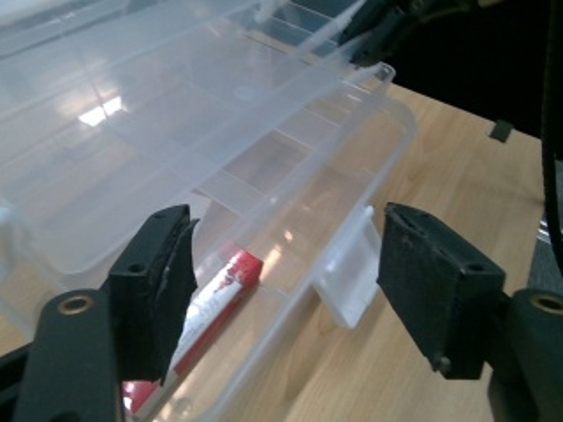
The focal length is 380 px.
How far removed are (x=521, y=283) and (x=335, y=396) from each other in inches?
8.29

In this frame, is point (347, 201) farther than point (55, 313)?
Yes

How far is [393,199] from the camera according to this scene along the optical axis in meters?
0.415

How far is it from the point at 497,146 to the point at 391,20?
33.2 cm

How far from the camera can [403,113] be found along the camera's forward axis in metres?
0.342

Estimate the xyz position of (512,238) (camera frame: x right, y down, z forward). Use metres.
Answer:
(0.229, 0.027, 0.400)

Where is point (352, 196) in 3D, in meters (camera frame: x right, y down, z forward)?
(0.074, -0.016, 0.411)

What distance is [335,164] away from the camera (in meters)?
0.440

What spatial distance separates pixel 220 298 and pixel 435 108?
41.4 centimetres

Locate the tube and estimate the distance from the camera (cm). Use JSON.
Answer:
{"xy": [227, 285], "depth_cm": 29.0}

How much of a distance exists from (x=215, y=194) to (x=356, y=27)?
0.200 metres

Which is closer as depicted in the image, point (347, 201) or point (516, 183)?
point (347, 201)

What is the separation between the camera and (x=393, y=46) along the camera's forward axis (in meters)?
0.243

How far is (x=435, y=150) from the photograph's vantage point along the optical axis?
47.8 cm

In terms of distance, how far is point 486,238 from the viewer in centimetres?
39.6

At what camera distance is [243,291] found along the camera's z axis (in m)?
0.302

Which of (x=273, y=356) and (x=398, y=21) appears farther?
(x=273, y=356)

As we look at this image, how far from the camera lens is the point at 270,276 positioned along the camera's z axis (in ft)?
1.094
